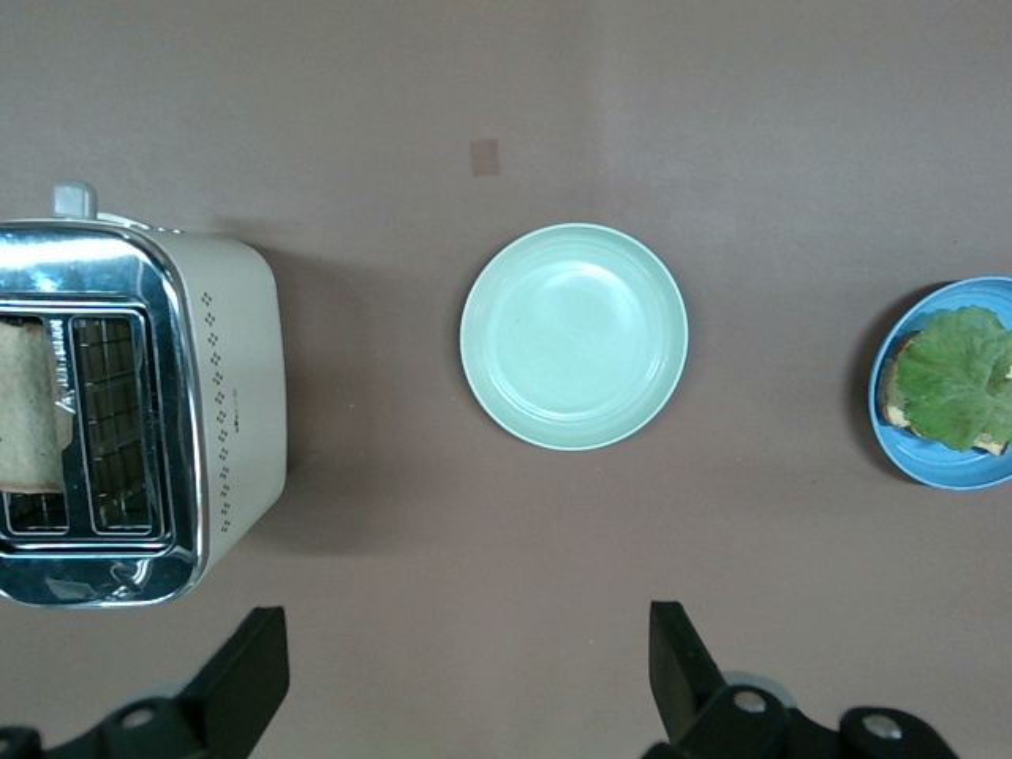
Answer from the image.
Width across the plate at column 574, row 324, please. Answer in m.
0.199 meters
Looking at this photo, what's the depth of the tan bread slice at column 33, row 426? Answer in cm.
37.4 centimeters
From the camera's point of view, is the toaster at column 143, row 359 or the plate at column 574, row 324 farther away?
the plate
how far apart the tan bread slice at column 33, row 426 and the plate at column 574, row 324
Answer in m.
0.399 meters
